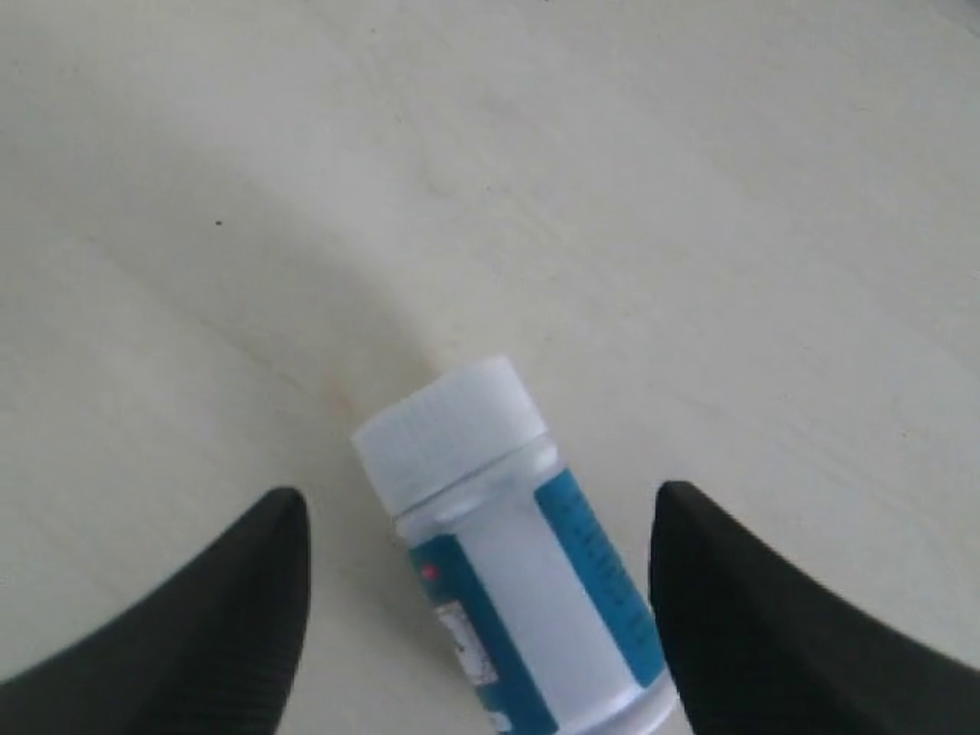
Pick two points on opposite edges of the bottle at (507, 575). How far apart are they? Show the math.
Physical size ≈ 3.2 cm
Endpoints: (437, 614), (601, 525)
Size in the image = √((601 - 437)² + (614 - 525)²) = 187 px
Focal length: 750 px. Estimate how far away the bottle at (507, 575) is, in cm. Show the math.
Depth = focal length × physical size / size in the image = 750 × 3.2 / 187 = 12.8 cm
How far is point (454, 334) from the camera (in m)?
0.18
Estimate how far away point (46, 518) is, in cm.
15.8
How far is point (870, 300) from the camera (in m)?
0.20
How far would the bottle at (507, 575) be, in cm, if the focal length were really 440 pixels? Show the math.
Depth = focal length × physical size / size in the image = 440 × 3.2 / 187 = 7.5 cm
